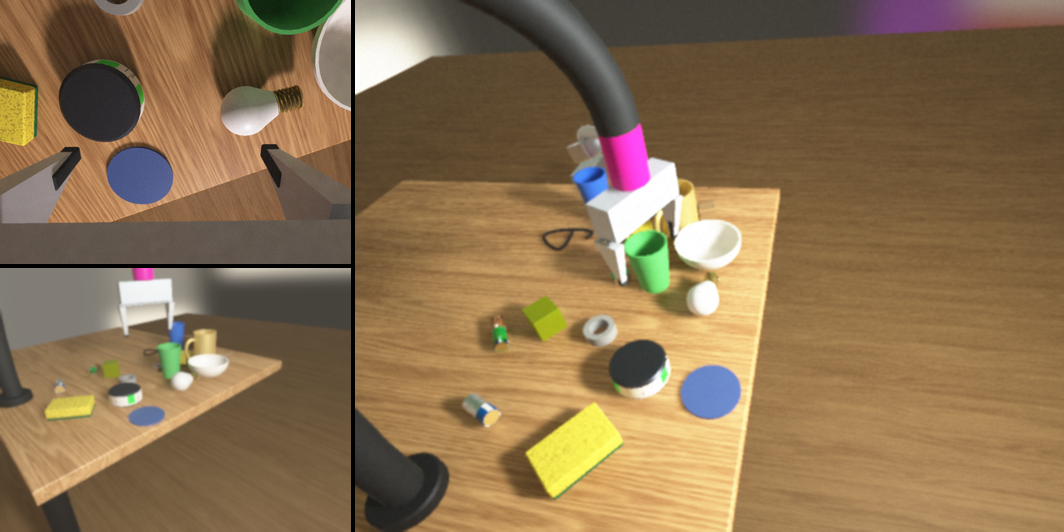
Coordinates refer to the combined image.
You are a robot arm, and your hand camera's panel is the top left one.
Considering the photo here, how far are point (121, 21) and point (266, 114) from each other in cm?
17.5

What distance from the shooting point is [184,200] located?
1344 mm

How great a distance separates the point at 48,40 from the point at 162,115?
145mm

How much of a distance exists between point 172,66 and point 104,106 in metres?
0.084

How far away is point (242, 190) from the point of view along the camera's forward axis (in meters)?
1.305

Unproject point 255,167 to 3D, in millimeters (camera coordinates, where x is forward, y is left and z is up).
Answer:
(334, -102, -46)

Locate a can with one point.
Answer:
(101, 100)

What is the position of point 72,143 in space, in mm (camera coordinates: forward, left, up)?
(333, 128, -14)

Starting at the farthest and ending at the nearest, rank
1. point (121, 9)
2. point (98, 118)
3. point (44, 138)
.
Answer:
point (44, 138) > point (98, 118) > point (121, 9)

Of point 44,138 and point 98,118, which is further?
point 44,138

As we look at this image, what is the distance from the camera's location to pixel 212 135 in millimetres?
319

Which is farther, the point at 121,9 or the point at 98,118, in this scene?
the point at 98,118

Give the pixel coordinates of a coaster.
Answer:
(139, 175)

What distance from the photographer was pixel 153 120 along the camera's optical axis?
0.316 m

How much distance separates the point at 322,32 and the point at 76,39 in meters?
0.239

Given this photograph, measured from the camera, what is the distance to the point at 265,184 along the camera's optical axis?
1.286m

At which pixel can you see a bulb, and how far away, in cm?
(257, 107), 25.3 cm

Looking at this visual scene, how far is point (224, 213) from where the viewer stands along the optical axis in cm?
136.4

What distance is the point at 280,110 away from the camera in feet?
0.877

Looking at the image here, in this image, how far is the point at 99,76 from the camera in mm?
263
